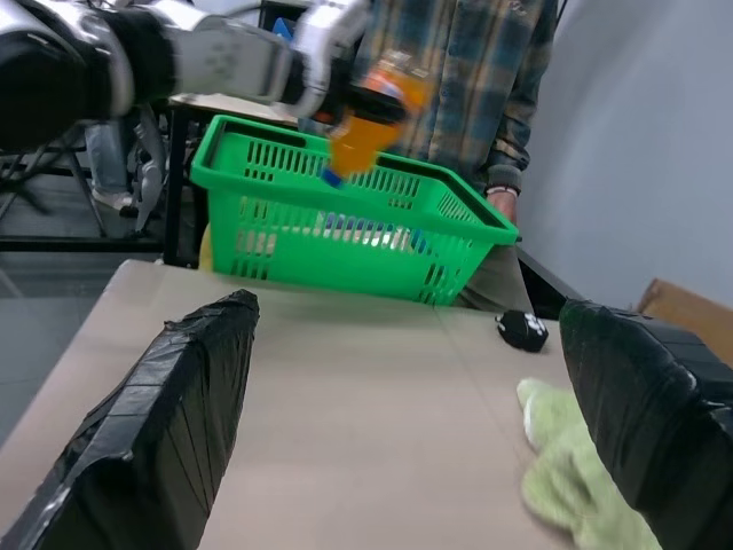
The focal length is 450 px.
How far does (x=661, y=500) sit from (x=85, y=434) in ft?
0.27

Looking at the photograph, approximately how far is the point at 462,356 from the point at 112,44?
428 mm

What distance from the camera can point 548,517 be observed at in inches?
13.09

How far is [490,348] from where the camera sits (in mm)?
544

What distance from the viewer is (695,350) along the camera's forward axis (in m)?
0.07

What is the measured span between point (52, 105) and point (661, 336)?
0.30 meters

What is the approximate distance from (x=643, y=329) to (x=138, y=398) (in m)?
0.08

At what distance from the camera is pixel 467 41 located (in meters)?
0.84

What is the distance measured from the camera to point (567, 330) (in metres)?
0.10

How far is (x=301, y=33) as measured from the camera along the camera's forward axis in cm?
39.9

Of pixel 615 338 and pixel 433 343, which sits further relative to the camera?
pixel 433 343

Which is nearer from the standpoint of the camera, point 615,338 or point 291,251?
point 615,338

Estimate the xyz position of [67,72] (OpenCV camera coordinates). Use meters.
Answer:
(-0.163, -0.114, 0.246)

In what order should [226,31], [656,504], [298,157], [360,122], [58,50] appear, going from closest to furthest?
1. [656,504]
2. [58,50]
3. [226,31]
4. [360,122]
5. [298,157]

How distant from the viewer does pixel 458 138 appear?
3.002 feet

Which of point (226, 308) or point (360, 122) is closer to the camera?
point (226, 308)

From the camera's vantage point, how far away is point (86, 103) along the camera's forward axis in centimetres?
26.6

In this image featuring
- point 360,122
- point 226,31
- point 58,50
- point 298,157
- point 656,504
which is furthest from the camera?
point 298,157

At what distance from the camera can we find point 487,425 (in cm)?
41.7

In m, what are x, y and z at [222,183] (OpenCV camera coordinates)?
(-0.146, -0.099, 0.472)

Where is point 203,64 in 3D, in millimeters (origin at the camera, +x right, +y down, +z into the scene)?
(-114, -155, 323)

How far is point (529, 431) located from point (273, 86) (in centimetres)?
37.6

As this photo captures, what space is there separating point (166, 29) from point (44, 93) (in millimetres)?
99
